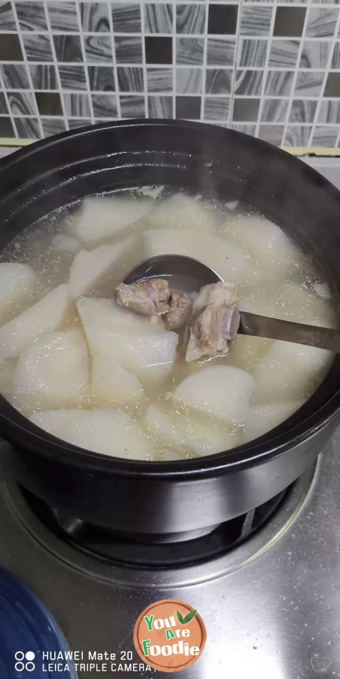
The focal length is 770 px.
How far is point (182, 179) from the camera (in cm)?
51.1
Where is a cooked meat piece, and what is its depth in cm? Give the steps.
Position in the image: (213, 321)
Endpoints: (199, 357), (225, 283)
Span in pixels = √((225 − 199)² + (357 − 283)²) = 78 px
Physical span ≈ 4.4 cm
Depth = focal length × physical span ÷ span in pixels = 770 × 4.4 ÷ 78 = 43.4 cm
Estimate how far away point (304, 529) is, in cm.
43.9
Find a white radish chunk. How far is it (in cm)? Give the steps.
Position in the image: (200, 250)
Endpoints: (144, 234), (246, 264)
Span in pixels = √((246 − 144)² + (264 − 234)²) = 106 px
Physical span ≈ 6.7 cm
Depth = focal length × physical span ÷ span in pixels = 770 × 6.7 ÷ 106 = 48.7 cm
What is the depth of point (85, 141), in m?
0.479
